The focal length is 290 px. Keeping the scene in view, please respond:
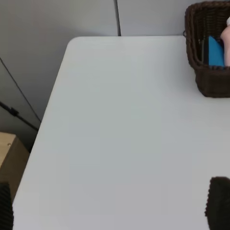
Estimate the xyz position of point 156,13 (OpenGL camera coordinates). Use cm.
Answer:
(8.8, 21.6, -63.0)

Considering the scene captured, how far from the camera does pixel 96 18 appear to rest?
0.654 metres

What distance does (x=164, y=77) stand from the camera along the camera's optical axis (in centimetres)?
60.1

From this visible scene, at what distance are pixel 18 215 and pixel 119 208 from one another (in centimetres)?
35.4

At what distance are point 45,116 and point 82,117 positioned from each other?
7.4 centimetres

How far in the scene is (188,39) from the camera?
534 millimetres

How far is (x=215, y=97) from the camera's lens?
0.560 m

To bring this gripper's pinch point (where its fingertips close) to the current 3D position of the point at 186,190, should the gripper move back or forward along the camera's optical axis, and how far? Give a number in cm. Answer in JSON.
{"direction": "forward", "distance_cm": 33.7}

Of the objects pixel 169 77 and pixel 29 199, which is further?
pixel 169 77

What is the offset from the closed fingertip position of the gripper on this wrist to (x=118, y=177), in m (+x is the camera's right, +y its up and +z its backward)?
(0.007, -0.072, -0.358)

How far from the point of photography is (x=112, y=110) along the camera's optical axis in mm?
563

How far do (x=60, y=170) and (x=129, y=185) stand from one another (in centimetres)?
12.1

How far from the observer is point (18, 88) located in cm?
89.6

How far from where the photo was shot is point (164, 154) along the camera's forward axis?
500 millimetres

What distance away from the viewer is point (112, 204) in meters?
0.455

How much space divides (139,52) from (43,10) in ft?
0.763

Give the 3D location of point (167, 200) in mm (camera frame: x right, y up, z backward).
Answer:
(81, -133, -453)

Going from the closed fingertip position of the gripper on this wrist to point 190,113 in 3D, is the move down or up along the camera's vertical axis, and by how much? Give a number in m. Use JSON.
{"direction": "up", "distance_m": 0.034}

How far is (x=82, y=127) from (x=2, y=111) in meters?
0.559

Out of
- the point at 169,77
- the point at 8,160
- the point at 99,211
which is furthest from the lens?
the point at 8,160

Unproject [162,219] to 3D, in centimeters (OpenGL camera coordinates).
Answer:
(7.1, -15.6, -43.7)

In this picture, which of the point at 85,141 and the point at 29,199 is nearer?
the point at 29,199

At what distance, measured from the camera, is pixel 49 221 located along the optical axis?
445mm

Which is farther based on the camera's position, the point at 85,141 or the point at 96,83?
the point at 96,83

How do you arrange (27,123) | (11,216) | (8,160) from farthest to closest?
(27,123) > (8,160) > (11,216)

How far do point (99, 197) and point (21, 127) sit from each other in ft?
2.346

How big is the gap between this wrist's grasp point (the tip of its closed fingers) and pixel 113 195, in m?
0.353
